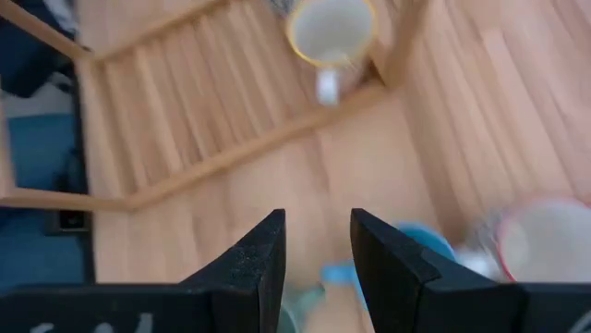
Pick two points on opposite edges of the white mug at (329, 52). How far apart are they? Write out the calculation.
Actual span ~ 6.9 cm
Edges: (295, 52), (367, 52)
Apparent span = 367 - 295 = 72 px
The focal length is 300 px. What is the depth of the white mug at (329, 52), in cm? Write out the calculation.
Distance from the camera = focal length * actual span / apparent span = 300 * 6.9 / 72 = 28.8 cm
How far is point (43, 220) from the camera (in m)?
0.374
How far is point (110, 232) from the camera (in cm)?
40.1
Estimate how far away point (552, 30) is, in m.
0.360
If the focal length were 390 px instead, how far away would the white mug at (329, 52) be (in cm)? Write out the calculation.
Distance from the camera = focal length * actual span / apparent span = 390 * 6.9 / 72 = 37.4 cm
